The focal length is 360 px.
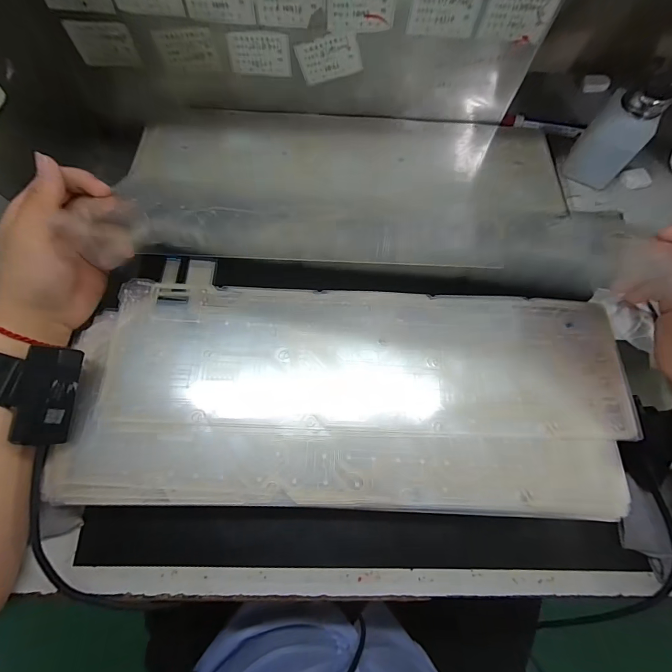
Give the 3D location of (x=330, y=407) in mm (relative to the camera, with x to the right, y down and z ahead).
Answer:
(-5, 59, 283)

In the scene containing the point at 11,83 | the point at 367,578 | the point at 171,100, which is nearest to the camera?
the point at 367,578

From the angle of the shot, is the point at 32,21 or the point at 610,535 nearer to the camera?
the point at 610,535

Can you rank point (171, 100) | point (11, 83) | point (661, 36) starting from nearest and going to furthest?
point (11, 83) < point (171, 100) < point (661, 36)

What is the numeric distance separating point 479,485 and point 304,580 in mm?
157

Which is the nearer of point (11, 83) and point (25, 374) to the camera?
point (25, 374)

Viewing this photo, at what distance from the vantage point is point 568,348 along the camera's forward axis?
309 millimetres

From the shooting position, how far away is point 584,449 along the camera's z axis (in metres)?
0.279

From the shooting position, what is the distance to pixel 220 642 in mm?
394

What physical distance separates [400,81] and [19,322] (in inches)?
16.09

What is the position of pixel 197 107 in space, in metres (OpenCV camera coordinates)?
(-0.161, -0.262, 0.418)

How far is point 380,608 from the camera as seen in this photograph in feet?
1.391

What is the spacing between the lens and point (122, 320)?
0.304 meters

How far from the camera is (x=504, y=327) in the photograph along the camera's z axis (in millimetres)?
309

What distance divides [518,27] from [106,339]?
1.498 ft

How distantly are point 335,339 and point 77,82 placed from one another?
1.295 feet

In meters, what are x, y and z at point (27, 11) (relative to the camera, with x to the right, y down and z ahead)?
(-0.278, -0.290, 0.328)

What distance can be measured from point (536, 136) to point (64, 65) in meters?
0.506

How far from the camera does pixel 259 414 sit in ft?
0.919

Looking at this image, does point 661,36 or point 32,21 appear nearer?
point 32,21

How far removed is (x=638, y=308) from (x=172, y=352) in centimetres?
45.8

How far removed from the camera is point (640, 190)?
43.1 centimetres

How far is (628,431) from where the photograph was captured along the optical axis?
11.25 inches
